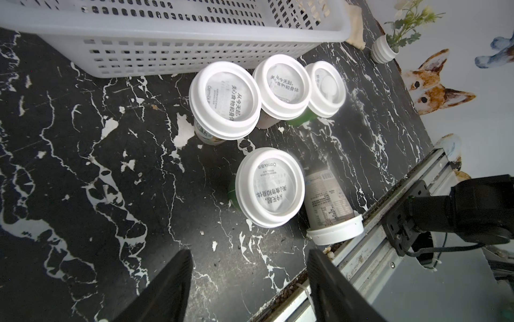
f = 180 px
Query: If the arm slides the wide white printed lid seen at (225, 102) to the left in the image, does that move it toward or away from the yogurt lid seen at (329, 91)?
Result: away from
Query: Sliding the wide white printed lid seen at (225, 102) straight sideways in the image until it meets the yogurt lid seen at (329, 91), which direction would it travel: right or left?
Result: right
